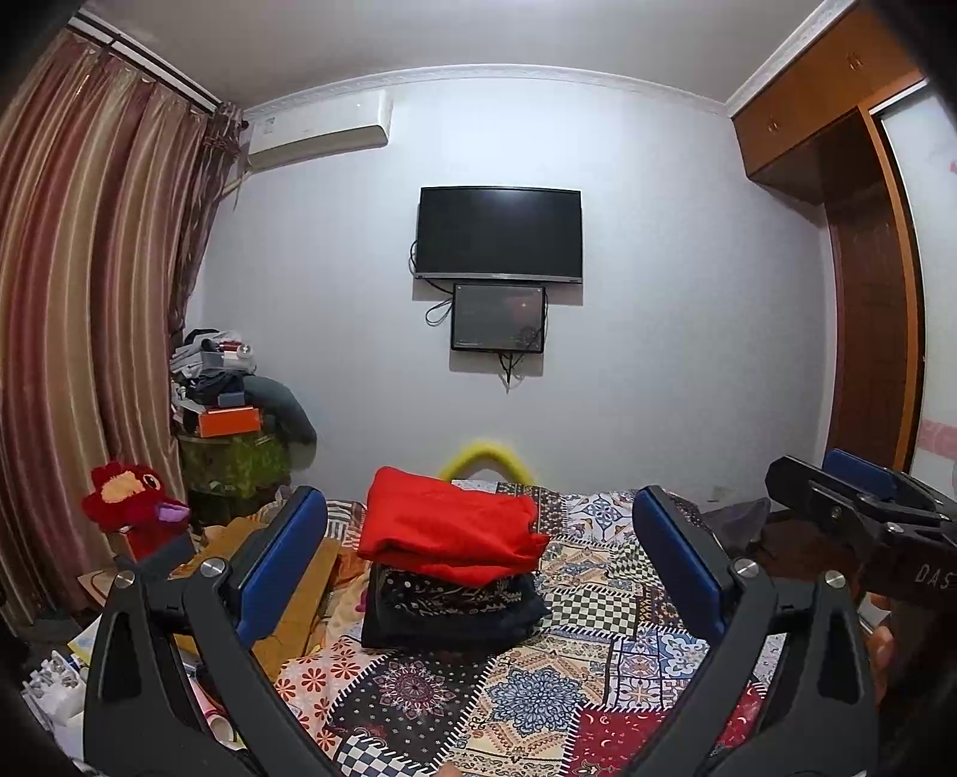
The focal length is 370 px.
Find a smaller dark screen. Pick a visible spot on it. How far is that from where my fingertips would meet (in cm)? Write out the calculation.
Where the fingertips would meet: pixel (478, 480), depth ≈ 13.1 cm
Smaller dark screen: pixel (498, 317), depth ≈ 155.1 cm
Forward = object depth − fingertip depth = 155.1 − 13.1 = 142.0 cm
Right of the fingertips ≈ 8.2 cm
Down from the fingertips ≈ -32.0 cm
Total distance = √(forward² + right² + down²) = √(142.0² + 8.2² + (-32.0)²) = 145.8 cm
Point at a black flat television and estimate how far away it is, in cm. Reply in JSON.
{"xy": [500, 233], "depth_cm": 152.2}
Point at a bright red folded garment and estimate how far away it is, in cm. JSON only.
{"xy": [449, 526], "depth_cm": 43.3}
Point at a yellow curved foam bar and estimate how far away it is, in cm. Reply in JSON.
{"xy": [484, 452], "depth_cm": 167.9}
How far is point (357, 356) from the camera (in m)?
1.68
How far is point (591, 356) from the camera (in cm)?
162.0
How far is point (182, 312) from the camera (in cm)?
150.3
